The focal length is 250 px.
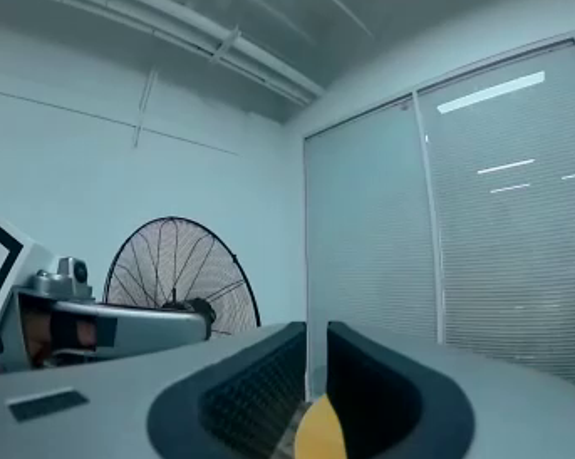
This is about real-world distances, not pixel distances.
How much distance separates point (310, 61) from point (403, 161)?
1.582 meters

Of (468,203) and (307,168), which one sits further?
(307,168)

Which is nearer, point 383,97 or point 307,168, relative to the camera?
point 383,97

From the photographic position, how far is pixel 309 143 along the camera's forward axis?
7.321 ft

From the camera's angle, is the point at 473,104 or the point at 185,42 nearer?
the point at 473,104

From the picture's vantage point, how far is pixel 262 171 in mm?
2257

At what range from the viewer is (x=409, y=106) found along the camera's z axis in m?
1.515

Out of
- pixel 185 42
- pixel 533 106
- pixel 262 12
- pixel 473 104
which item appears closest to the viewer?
pixel 533 106

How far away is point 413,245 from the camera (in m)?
1.492

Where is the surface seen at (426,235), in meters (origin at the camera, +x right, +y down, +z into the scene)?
(0.853, 0.052, 1.428)

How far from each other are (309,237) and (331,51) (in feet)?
5.980

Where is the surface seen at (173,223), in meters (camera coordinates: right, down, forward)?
(-0.445, -0.016, 0.959)

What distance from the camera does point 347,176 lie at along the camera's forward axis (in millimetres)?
1898

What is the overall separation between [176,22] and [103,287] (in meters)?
1.790

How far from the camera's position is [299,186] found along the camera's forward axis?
7.491 ft

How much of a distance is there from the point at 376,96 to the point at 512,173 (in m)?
1.142

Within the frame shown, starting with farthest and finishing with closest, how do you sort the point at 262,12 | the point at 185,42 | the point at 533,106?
the point at 262,12, the point at 185,42, the point at 533,106

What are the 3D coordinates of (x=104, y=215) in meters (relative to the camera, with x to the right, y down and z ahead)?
(-1.178, -0.064, 1.470)

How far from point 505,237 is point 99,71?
112.28 inches

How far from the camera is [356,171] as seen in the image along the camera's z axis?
1.841 meters

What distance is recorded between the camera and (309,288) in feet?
6.992

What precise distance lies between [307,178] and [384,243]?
3.085ft

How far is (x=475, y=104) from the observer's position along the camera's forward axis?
1.177 metres
